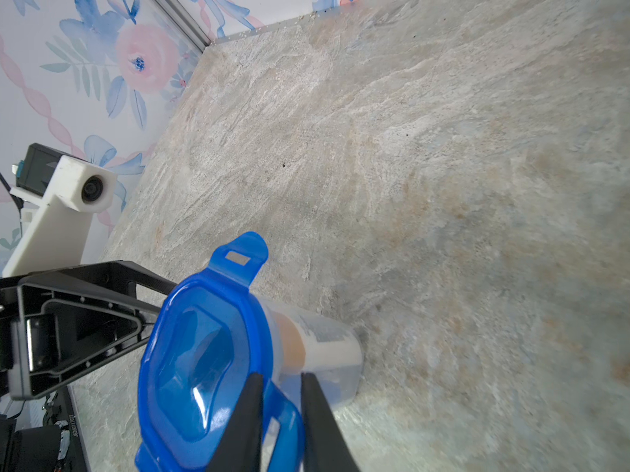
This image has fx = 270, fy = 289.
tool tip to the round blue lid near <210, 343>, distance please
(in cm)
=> About 5.0cm.
